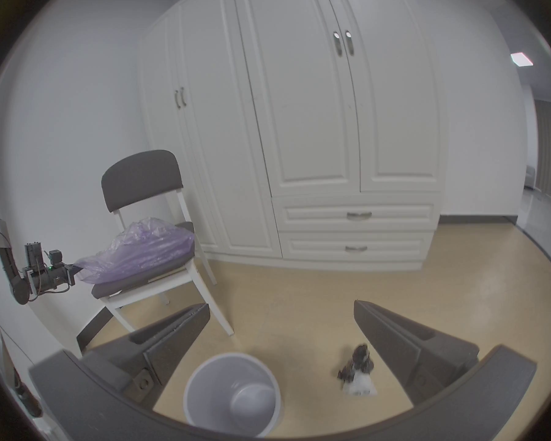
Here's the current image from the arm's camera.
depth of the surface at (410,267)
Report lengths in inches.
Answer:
I'd estimate 26.6 in.
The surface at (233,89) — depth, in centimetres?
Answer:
The camera is 57.0 cm from the surface at (233,89).
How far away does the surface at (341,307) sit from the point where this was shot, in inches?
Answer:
24.6 in.
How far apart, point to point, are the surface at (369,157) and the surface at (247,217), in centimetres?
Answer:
~65.1 cm
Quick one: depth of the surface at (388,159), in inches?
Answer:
Approximately 20.4 in.
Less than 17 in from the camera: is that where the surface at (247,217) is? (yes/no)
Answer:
no
